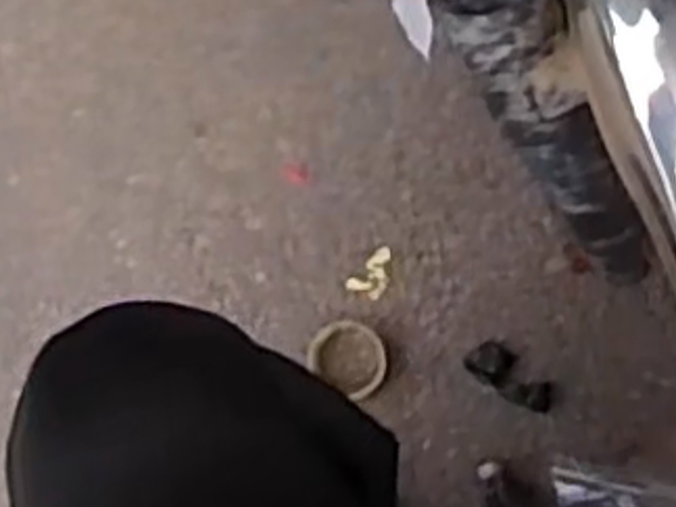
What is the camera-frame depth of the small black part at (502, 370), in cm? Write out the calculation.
Opposite edges: (472, 348), (549, 411)
Actual span across the line of sight ~ 6.9 cm
Span in the image = sqrt((549 - 472)**2 + (411 - 348)**2) = 99 px
Focal length ~ 1250 px
Distance from the camera = focal length * actual span / span in the image = 1250 * 6.9 / 99 = 87.1 cm
